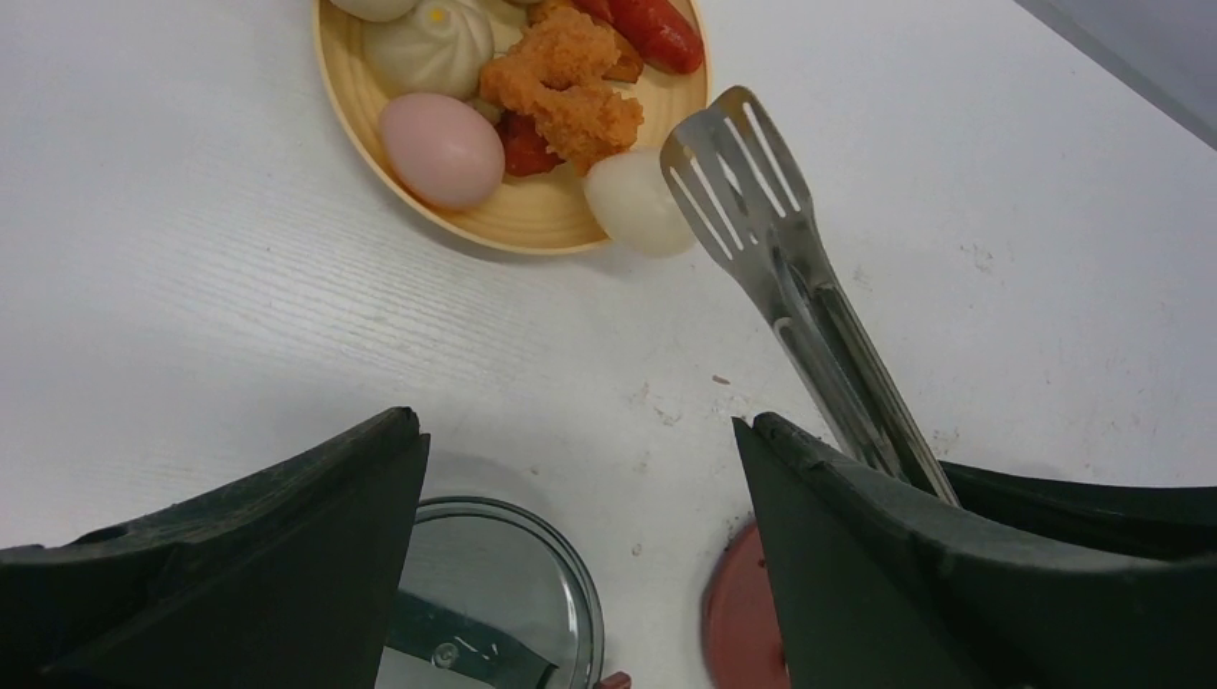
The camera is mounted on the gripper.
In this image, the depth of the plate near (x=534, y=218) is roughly 32 cm.
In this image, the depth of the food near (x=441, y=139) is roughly 27 cm.
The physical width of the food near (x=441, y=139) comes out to 6 cm.
